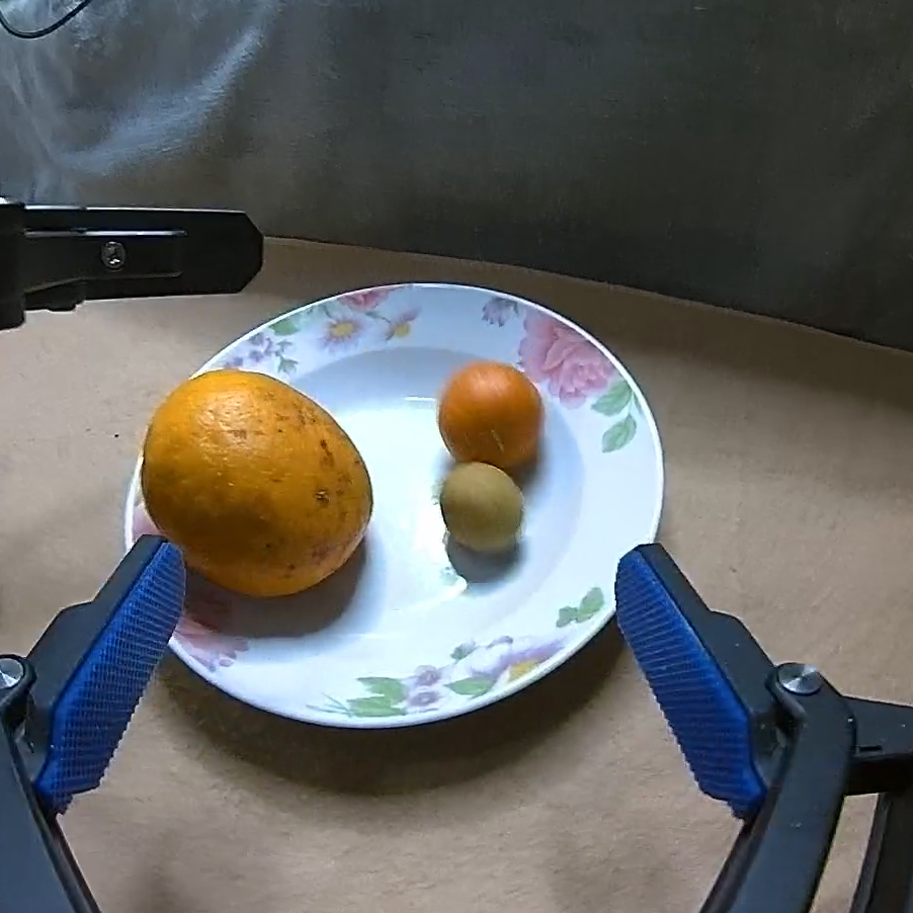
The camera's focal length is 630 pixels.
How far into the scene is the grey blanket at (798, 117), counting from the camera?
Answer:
about 18 cm
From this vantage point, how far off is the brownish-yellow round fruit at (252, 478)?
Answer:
about 16 cm
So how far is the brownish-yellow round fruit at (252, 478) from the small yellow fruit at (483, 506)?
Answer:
about 7 cm
